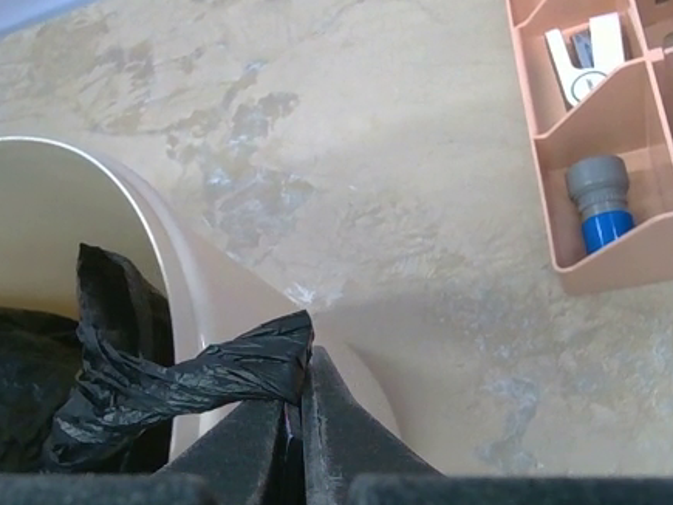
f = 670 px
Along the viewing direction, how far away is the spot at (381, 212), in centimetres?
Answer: 46.5 centimetres.
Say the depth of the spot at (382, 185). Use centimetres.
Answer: 47.3 centimetres.
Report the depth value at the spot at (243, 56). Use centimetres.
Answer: 57.6 centimetres.
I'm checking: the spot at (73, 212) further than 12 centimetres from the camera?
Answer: Yes.
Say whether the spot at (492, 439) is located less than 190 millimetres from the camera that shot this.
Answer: No.
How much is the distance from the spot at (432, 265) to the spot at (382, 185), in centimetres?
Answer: 7.3 centimetres.
